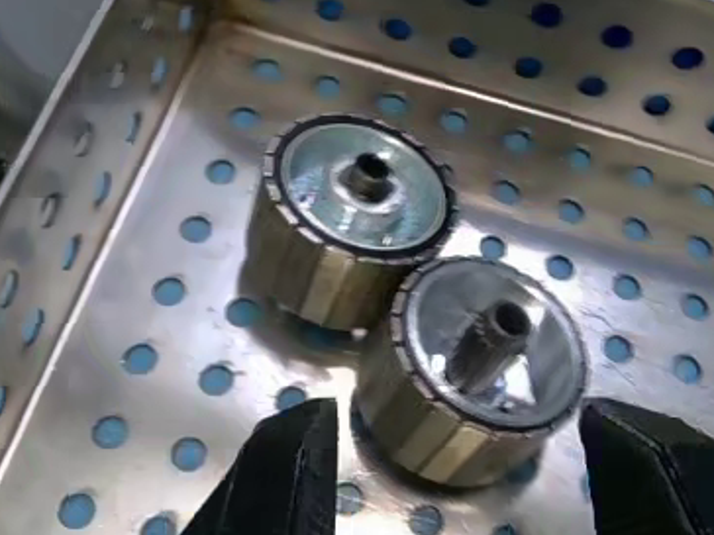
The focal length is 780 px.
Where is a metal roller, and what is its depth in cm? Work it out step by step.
Position in the image: (471, 373)
Opposite edges: (410, 472), (530, 279)
Size in pixels = √((530 − 410)² + (472 − 279)²) = 227 px
Physical size ≈ 3.6 cm
Depth = focal length × physical size / size in pixels = 780 × 3.6 / 227 = 12.4 cm
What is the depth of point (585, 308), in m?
0.151
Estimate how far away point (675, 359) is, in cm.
14.9
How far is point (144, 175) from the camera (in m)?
0.148
